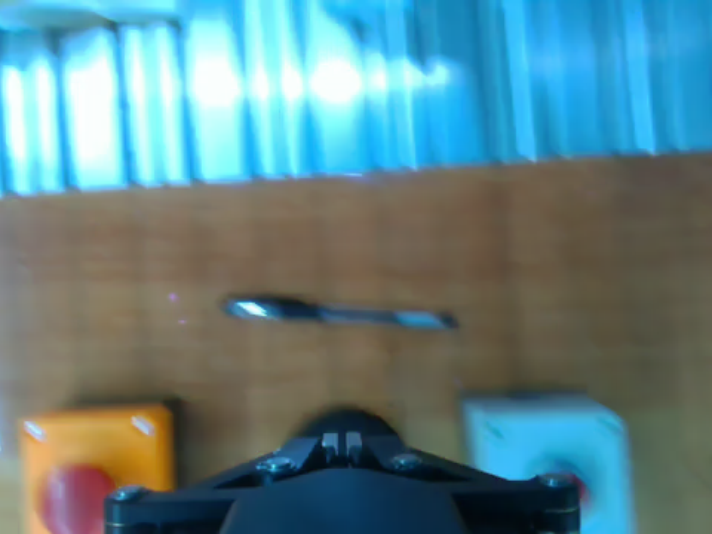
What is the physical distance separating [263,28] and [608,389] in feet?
1.07

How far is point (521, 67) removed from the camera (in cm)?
44.4

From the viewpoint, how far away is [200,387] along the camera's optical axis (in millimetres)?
430

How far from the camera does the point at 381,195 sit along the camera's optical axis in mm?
437

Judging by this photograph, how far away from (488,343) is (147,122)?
0.867 ft

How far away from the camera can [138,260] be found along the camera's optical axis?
43.0cm

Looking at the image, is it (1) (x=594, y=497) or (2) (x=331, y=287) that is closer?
(1) (x=594, y=497)

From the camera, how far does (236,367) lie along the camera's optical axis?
16.96 inches

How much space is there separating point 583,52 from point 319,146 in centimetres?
18.6

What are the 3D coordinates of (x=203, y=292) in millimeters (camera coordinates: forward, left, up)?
(431, 98, -17)

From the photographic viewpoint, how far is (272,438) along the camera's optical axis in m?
0.43

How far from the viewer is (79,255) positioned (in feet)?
1.41

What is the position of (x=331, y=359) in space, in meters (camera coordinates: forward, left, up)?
(0.433, 0.016, -0.060)

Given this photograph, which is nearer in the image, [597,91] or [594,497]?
[594,497]

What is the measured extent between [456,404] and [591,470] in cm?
10.3

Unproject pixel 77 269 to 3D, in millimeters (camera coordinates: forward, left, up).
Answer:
(429, 177, -1)

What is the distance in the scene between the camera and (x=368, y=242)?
0.44 meters

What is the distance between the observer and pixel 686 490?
43.9 cm

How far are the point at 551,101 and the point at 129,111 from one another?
0.906ft

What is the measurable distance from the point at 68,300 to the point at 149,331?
2.14 inches
